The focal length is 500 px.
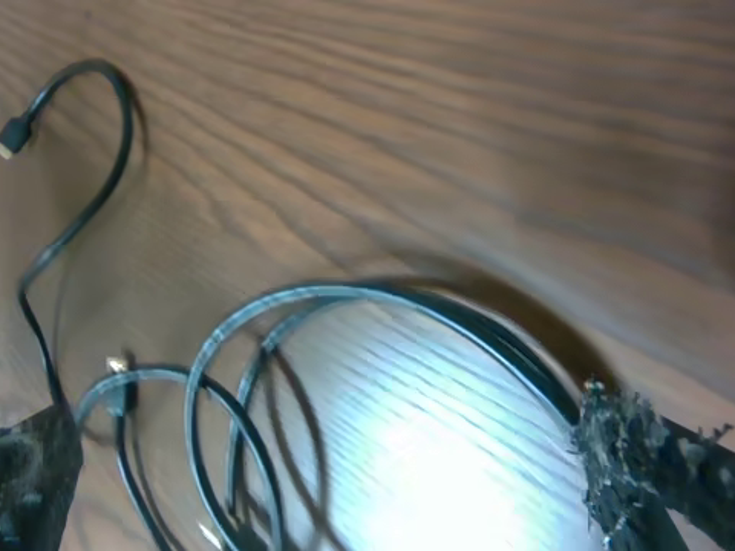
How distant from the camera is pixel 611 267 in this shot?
0.156 m

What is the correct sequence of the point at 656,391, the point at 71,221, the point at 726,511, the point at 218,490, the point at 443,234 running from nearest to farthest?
1. the point at 726,511
2. the point at 656,391
3. the point at 443,234
4. the point at 218,490
5. the point at 71,221

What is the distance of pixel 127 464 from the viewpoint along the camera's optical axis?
0.913 feet

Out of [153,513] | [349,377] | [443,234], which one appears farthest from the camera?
[153,513]

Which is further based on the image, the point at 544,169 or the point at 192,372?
the point at 192,372

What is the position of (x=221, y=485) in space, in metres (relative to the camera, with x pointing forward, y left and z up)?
(0.240, 0.073, -0.105)

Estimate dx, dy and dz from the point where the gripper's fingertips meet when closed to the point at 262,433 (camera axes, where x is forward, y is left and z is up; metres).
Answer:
(0.131, 0.038, -0.039)

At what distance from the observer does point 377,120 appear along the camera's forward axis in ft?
0.631

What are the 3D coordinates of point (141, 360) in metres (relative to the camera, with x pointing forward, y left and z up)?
(0.269, 0.128, -0.048)

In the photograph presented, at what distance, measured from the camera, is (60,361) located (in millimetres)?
313

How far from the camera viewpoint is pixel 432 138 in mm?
182

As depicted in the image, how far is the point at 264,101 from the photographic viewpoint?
0.220m

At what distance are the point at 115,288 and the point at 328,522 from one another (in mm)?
178

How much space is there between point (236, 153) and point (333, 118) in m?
0.055

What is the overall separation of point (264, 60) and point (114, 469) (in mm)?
250

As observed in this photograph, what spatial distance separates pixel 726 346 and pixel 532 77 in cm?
9.6

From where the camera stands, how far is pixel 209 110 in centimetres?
23.7

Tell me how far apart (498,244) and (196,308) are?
15.1cm

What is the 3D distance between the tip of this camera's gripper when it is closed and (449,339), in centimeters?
9.6

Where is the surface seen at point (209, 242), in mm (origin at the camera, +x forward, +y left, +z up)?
(239, 78, 16)

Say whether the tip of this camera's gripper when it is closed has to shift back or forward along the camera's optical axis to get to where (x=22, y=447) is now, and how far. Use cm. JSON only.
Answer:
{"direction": "back", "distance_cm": 2.2}

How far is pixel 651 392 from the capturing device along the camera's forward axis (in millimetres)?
152

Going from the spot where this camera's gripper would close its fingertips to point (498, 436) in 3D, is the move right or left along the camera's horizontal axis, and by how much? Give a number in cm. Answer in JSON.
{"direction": "right", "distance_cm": 5.4}

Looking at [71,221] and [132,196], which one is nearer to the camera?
[132,196]

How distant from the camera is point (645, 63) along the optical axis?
0.493ft

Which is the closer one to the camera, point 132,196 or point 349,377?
point 349,377
